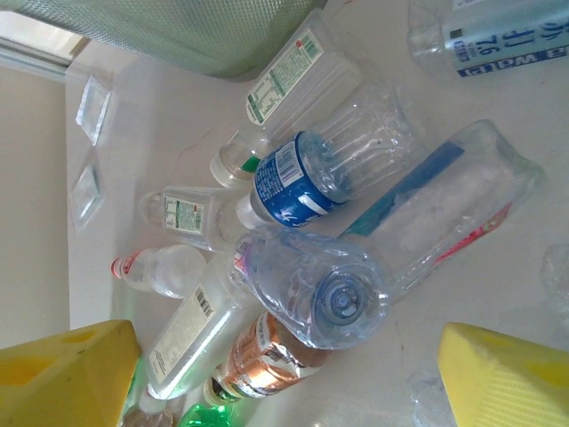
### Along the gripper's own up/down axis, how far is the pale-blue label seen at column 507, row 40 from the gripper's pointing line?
Roughly 7.2 cm up.

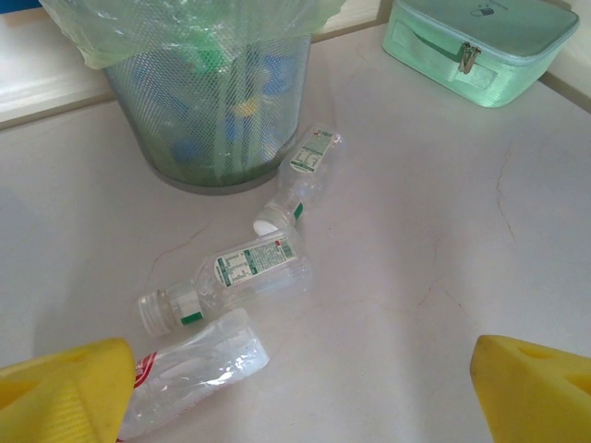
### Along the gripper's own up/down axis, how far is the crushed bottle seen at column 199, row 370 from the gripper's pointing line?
Roughly 16.0 cm down.

